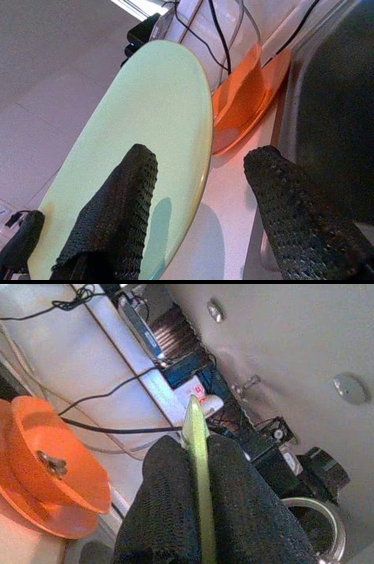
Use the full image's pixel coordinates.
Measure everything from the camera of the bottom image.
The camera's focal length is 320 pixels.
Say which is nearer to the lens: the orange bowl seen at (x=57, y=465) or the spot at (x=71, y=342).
The orange bowl seen at (x=57, y=465).
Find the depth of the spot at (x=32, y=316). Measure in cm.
49.6 centimeters.
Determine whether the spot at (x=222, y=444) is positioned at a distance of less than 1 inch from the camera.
Nope.
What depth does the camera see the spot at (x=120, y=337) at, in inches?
21.0 inches.
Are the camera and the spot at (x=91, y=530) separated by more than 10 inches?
Yep.
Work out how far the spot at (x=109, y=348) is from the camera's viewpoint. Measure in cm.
54.0 centimeters.
